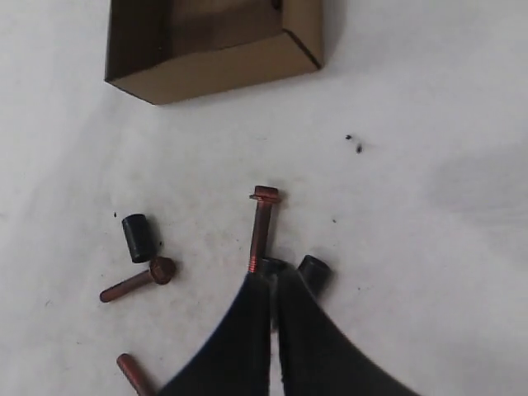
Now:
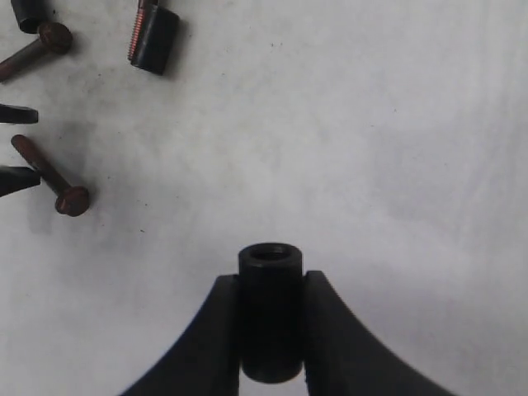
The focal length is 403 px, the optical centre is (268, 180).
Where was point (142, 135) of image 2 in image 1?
hidden
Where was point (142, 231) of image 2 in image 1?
out of view
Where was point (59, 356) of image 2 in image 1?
out of view
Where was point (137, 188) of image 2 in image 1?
out of view
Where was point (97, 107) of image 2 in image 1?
[196, 332]
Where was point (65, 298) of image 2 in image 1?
out of view
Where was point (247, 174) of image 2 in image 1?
out of view
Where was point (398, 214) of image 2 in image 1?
out of view
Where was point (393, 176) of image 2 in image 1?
out of view
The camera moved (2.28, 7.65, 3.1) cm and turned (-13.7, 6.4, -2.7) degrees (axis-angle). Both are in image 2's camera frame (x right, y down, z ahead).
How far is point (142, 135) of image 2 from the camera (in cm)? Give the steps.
In image 1: hidden, so can't triangulate
Estimated depth ~ 23.8 cm
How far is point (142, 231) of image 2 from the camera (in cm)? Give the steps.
In image 1: out of view, so can't triangulate
Estimated depth ~ 24.2 cm
